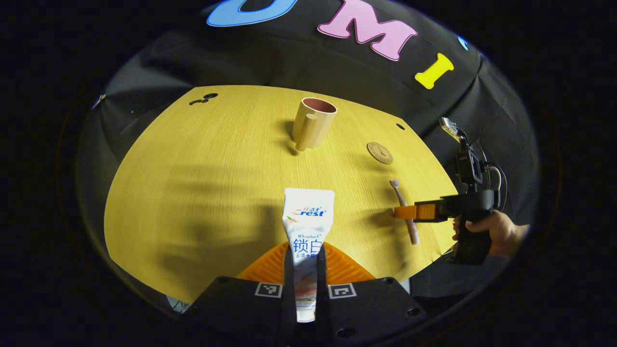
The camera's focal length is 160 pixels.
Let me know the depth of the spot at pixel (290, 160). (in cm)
Roughly 29.7 cm.

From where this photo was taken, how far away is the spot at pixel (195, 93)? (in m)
Depth: 0.375 m.

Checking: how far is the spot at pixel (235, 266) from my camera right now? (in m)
0.157 m.

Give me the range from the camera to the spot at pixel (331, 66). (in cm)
The spot at pixel (331, 66) sits about 42.5 cm away.

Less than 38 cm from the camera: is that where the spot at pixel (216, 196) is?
yes

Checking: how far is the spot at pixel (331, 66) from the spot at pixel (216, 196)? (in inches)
Roughly 23.3 in in a straight line.

